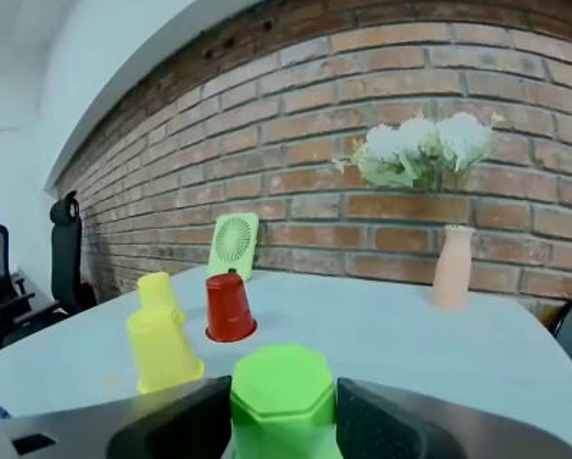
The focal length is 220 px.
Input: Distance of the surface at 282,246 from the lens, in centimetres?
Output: The surface at 282,246 appears at a camera distance of 50.9 centimeters.
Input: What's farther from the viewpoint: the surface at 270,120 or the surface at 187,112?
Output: For the surface at 270,120 versus the surface at 187,112, the deeper object is the surface at 187,112.
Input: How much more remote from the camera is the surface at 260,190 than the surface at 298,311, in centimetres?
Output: The depth of the surface at 260,190 exceeds that of the surface at 298,311 by 20.0 centimeters.
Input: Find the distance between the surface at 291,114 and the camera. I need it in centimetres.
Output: The surface at 291,114 is at a depth of 46.4 centimeters.
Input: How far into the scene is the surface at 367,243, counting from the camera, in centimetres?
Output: In camera coordinates, the surface at 367,243 has a depth of 42.0 centimeters.
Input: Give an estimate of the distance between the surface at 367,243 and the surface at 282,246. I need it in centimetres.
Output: The 3D distance between the surface at 367,243 and the surface at 282,246 comes to 19.3 centimeters.
